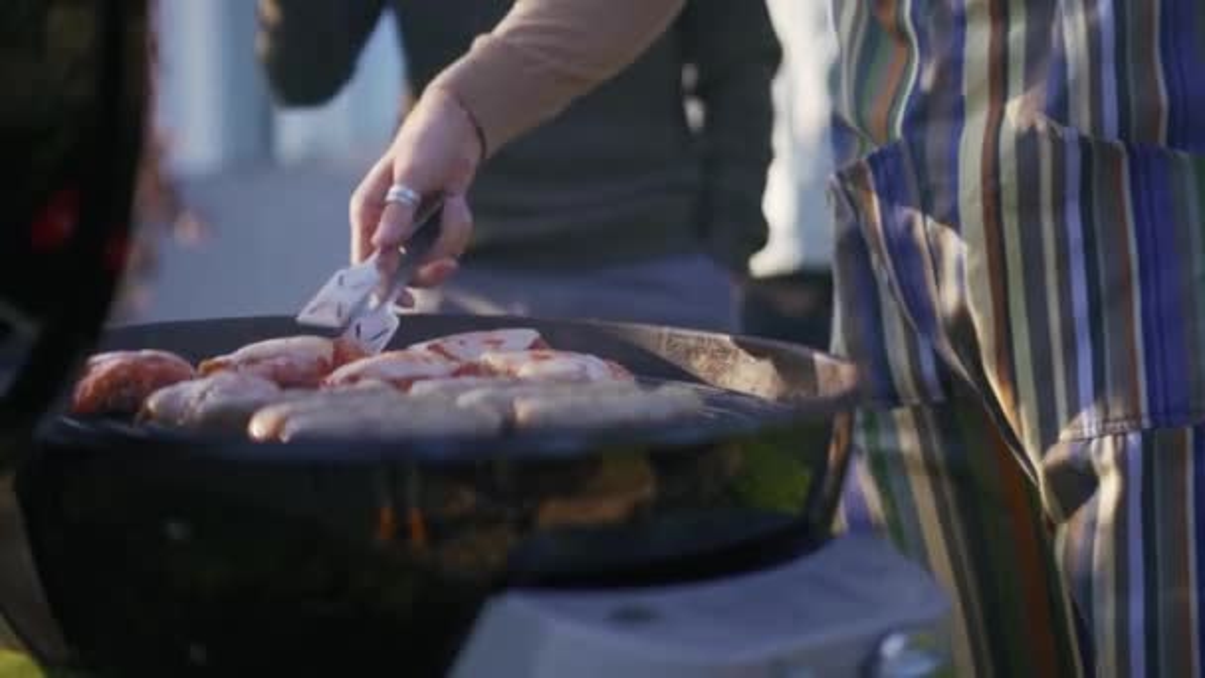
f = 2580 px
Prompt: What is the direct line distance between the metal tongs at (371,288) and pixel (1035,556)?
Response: About 60.0 cm, straight-line.

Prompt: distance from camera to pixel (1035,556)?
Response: The camera is 213.1 cm from pixel (1035,556).

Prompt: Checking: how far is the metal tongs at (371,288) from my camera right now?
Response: 196.1 cm, roughly.

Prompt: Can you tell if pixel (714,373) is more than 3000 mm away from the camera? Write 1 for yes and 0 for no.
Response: 0

